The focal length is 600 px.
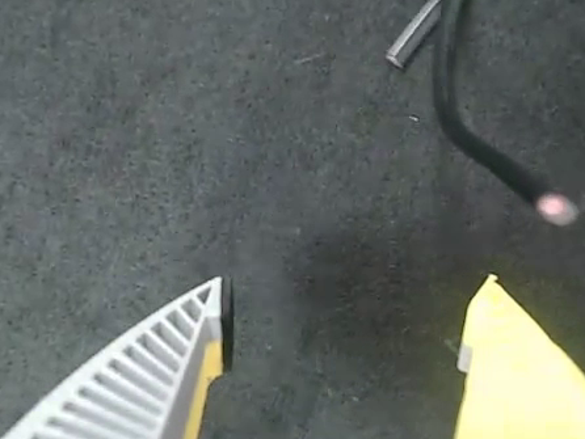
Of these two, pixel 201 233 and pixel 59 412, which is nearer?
pixel 59 412

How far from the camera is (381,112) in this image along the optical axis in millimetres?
151

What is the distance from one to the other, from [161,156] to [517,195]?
9.0 centimetres

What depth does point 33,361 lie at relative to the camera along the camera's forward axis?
157mm

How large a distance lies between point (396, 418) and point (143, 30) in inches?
4.68

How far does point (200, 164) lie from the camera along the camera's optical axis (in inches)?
5.99

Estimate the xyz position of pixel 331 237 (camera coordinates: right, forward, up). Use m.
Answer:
(0.010, 0.154, -0.005)

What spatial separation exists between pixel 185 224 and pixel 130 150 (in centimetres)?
2.4

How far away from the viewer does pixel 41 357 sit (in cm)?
15.7

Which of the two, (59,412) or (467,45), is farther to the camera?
(467,45)

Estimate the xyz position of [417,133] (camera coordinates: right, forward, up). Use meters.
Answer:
(0.031, 0.151, 0.022)

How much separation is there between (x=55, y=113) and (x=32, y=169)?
0.053ft

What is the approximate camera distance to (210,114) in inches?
5.95

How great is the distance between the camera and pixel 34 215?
0.154m

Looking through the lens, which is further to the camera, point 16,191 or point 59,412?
point 16,191

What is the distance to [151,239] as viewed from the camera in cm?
15.4

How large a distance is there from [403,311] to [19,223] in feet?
0.337

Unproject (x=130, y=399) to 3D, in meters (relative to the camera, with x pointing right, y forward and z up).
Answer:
(-0.025, 0.091, -0.028)

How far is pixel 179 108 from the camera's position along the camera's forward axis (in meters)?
0.151

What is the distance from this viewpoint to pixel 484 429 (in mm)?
79

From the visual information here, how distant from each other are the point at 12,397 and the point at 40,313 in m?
0.024
